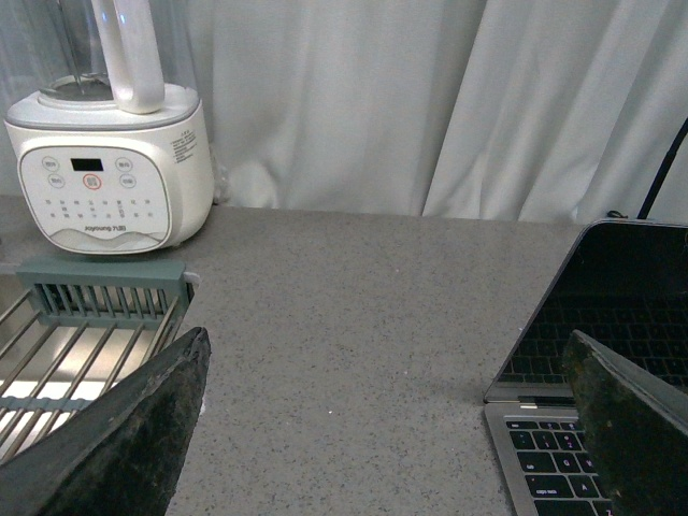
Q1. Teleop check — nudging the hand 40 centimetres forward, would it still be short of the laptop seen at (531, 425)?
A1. no

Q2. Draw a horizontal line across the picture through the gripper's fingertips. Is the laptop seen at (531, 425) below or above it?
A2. below

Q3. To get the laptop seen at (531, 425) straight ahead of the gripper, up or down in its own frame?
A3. down

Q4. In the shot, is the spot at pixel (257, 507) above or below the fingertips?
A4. below

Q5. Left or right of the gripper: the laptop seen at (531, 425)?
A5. right

